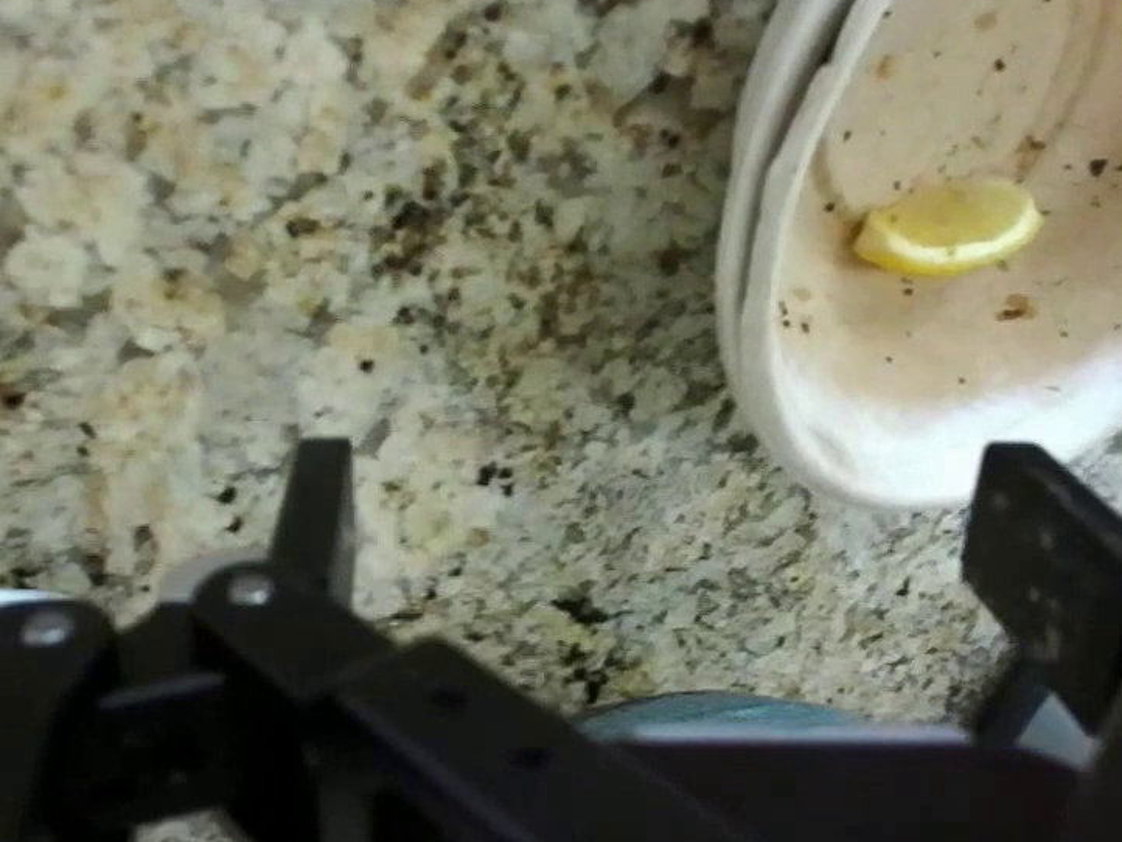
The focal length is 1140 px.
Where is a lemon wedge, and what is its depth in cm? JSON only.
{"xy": [953, 229], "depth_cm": 32.4}
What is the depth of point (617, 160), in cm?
29.3
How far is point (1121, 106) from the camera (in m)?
0.337
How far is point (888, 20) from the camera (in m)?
0.292
